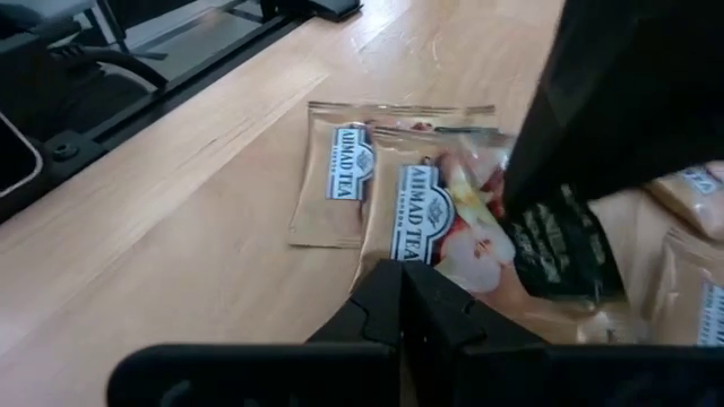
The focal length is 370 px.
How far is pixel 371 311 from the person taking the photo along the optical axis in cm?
6.9

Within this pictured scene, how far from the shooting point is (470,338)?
60mm

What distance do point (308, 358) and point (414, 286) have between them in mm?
52

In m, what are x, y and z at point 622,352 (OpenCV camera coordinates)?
(0.025, 0.014, 0.035)

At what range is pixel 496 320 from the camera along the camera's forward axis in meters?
0.066

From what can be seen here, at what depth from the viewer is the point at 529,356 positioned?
3.9cm

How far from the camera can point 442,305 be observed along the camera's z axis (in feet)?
0.237

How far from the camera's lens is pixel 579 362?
0.034 meters

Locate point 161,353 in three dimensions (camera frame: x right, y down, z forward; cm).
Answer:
(-1.9, 1.4, 3.5)

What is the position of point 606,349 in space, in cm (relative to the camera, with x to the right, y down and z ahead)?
(2.4, 1.4, 3.5)

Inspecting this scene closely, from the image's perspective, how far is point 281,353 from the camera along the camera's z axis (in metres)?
0.034

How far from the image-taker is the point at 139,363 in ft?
0.113

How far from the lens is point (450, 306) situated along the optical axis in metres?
0.072
